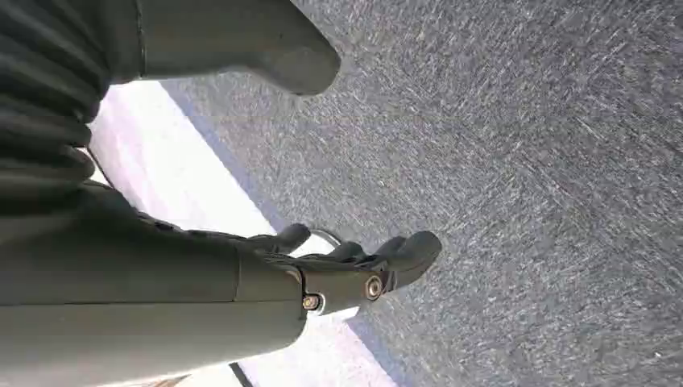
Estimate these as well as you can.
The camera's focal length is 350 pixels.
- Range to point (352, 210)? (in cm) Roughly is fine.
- approximately 98 cm
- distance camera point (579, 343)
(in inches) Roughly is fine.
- approximately 26 in
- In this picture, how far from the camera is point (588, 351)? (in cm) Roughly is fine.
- approximately 65 cm
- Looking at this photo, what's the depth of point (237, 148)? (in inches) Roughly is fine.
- approximately 54 in
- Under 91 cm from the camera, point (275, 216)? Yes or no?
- no
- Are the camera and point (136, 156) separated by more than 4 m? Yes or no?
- no
